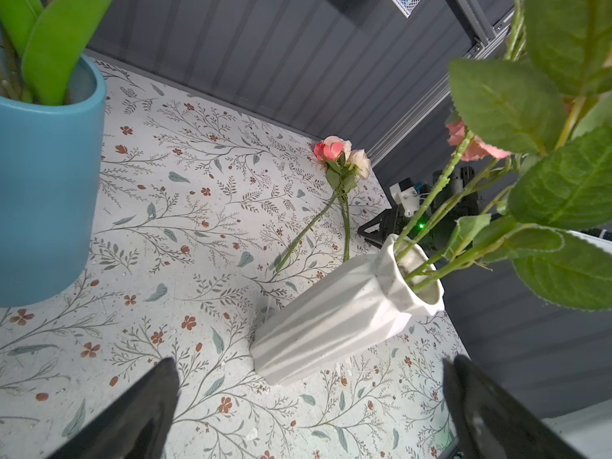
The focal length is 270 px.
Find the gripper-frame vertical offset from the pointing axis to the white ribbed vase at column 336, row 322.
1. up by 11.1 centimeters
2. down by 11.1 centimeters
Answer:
2.
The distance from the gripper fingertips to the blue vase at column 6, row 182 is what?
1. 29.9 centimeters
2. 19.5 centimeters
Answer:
2.
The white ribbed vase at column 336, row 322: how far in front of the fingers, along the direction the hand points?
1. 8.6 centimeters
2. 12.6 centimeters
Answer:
2.
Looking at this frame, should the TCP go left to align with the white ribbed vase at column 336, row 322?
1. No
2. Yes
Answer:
1.
